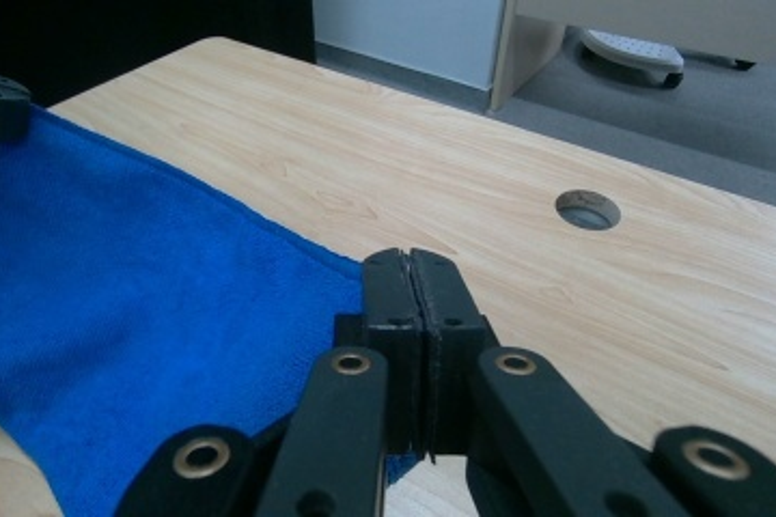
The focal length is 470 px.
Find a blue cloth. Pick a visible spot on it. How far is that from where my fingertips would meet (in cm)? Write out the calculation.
Where the fingertips would meet: pixel (400, 285), depth ≈ 11.2 cm
Blue cloth: pixel (123, 324), depth ≈ 26.4 cm
Forward = object depth - fingertip depth = 26.4 - 11.2 = 15.2 cm
Right of the fingertips ≈ -14.4 cm
Down from the fingertips ≈ 3.1 cm
Total distance = √(forward² + right² + down²) = √(15.2² + (-14.4)² + 3.1²) = 21.2 cm
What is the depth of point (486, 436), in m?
0.071
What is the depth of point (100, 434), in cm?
24.9
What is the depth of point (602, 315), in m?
0.304
